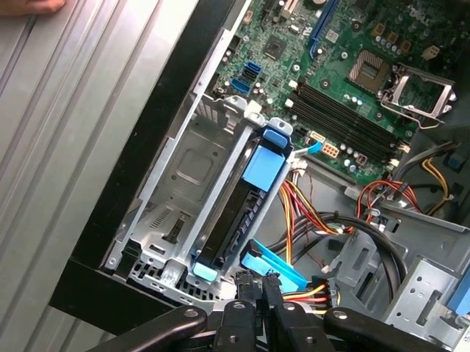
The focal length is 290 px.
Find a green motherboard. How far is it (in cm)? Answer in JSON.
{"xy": [395, 32], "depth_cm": 33.6}
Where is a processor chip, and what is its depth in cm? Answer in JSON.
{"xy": [369, 72], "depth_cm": 33.8}
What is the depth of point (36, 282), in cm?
35.4
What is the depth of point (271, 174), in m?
0.201
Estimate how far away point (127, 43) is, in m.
0.338
